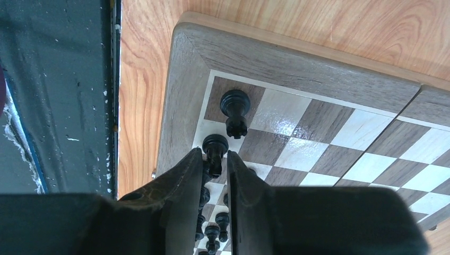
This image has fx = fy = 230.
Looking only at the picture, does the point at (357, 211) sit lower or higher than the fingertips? lower
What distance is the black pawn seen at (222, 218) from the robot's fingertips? about 9 centimeters
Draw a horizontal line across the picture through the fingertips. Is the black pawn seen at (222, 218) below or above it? below
